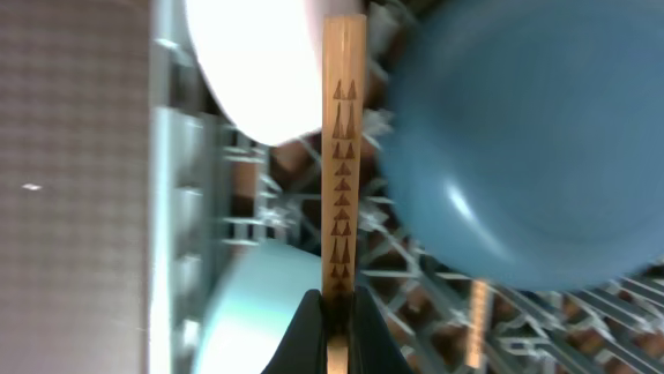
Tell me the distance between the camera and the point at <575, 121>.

19.2 centimeters, roughly.

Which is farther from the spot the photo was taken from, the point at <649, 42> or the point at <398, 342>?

The point at <398, 342> lies farther out.

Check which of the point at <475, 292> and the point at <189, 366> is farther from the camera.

I think the point at <475, 292>.

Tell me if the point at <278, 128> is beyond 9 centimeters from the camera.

yep

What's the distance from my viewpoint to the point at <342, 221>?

The point at <342, 221> sits about 8.4 centimeters away.

